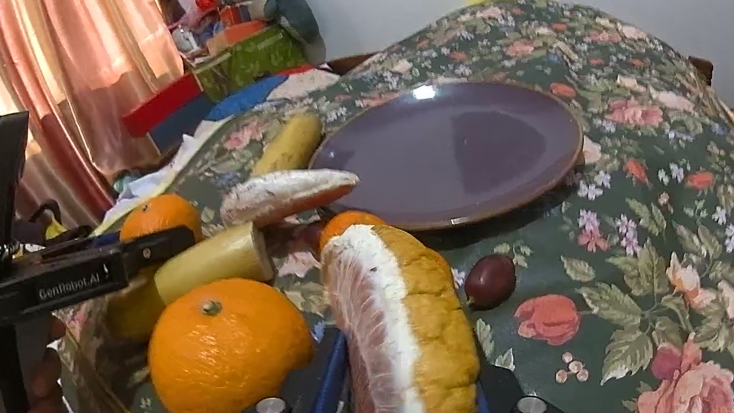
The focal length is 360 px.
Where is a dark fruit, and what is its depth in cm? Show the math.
Pixel: (488, 282)
Opposite edges: (487, 255), (493, 307)
Span in the image = √((493 − 487)² + (307 − 255)²) = 52 px
Actual span ≈ 2.3 cm
Depth = focal length × actual span ÷ span in the image = 360 × 2.3 ÷ 52 = 15.9 cm
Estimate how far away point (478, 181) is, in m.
0.216
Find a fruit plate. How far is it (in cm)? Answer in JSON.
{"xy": [443, 155], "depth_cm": 24.8}
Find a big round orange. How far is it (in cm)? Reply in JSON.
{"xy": [226, 345], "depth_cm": 10.1}
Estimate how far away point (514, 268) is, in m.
0.155
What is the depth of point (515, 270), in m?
0.159
